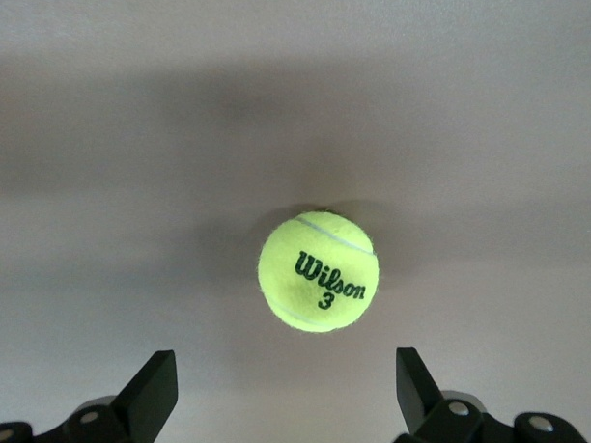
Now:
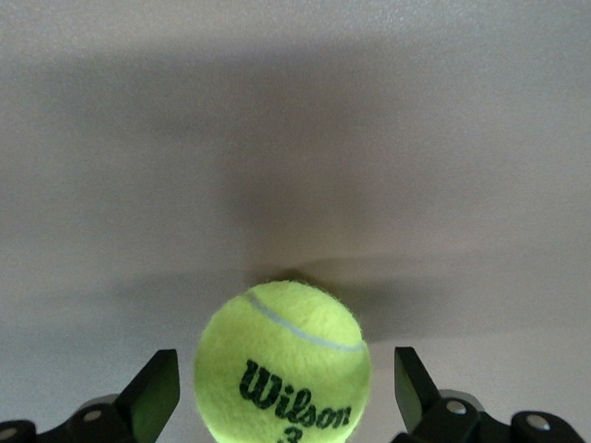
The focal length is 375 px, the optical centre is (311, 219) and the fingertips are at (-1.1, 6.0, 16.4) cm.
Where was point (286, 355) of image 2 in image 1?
[325, 248]
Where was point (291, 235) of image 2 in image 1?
[325, 182]
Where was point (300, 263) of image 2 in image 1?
[331, 202]
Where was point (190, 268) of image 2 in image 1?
[251, 208]
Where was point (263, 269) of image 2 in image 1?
[304, 207]
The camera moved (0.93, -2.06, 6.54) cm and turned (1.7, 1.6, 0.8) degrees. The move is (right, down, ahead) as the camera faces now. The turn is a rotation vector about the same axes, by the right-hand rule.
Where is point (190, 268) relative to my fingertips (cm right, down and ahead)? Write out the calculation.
Same point in image 1: (251, 208)
Lens distortion: small
With the camera's turn undone = (251, 208) rotated by (-1.7, -1.6, -0.8) degrees = (240, 220)
Disparity in x = 240 - 190 = 50 px
Pixels from centre = 240 - 311 = -71 px
Depth = (focal length * move right - pixels from centre * move ahead) / disparity = (375 * 0.93 - (-71) * 6.54) / 50 = (348.75 - (-464.34)) / 50 = 813.09 / 50 = 16.3 cm
Right of the camera = (x - centre x) * depth / focal length = (190 - 311) * 16.3 / 375 = -5.3 cm
Down from the camera = (y - centre y) * depth / focal length = (268 - 219) * 16.3 / 375 = 2.1 cm
Offset = (right, down, depth) - fingertips = (-5.3, 2.1, 16.3) - (-1.1, 6.0, 16.4) = (-4.2, -3.9, -0.1) cm
Would closing now pinch that exact spot? no
